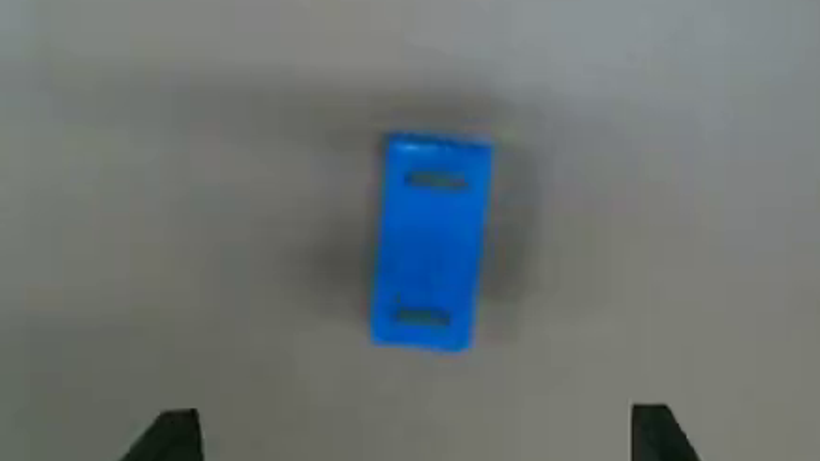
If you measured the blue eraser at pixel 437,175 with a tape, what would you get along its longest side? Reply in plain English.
Somewhere around 11 centimeters.

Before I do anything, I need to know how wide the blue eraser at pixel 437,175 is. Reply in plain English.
Roughly 5 centimeters.

